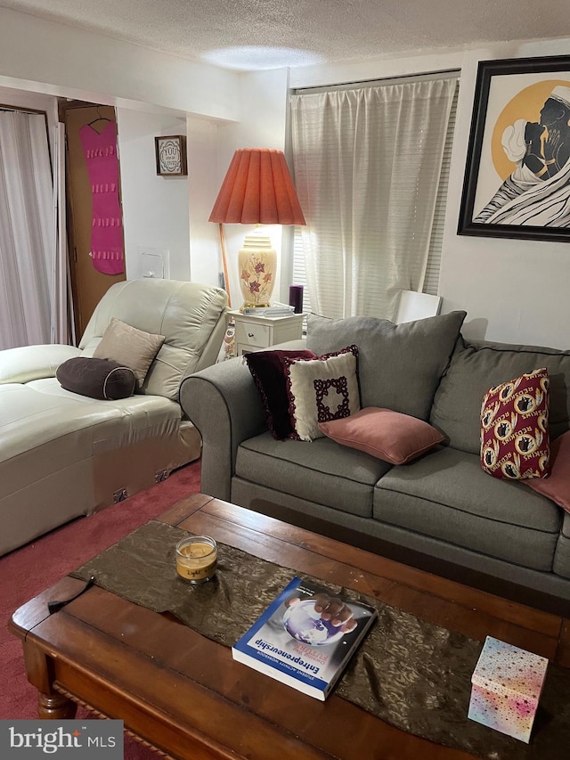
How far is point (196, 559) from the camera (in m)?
1.510
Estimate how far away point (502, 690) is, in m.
1.130
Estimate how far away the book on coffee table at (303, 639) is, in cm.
130.9
